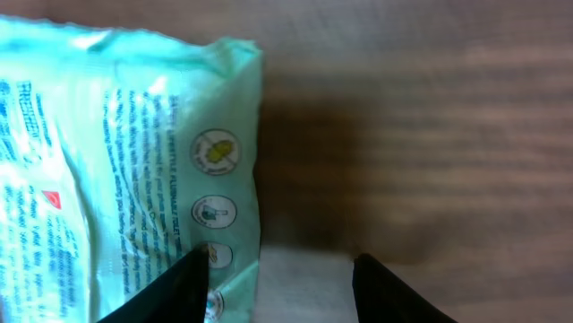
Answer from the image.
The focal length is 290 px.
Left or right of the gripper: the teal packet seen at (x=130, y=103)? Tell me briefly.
The teal packet seen at (x=130, y=103) lies to the gripper's left.

